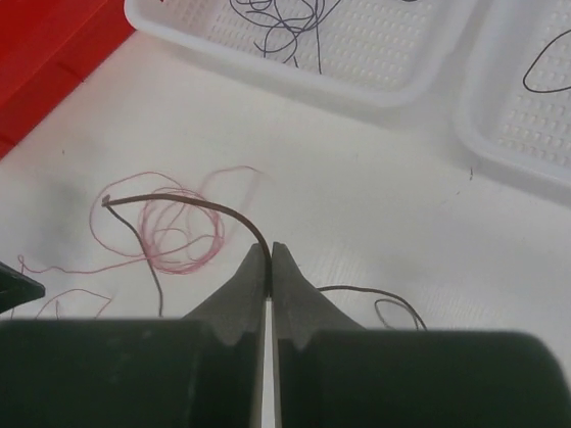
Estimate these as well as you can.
What distance separates pixel column 204, row 112 from pixel column 361, row 183? [centimetres] Use a full sentence.
Answer:
Measured point to point, pixel column 204, row 112 and pixel column 361, row 183 are 22.4 cm apart.
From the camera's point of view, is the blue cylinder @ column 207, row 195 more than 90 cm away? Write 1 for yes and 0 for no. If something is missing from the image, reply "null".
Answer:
null
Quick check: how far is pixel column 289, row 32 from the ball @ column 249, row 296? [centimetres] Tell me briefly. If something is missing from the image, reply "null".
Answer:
null
Report the depth value at pixel column 495, row 212. [centimetres] Tell me briefly.
Answer:
The camera depth at pixel column 495, row 212 is 41.6 cm.
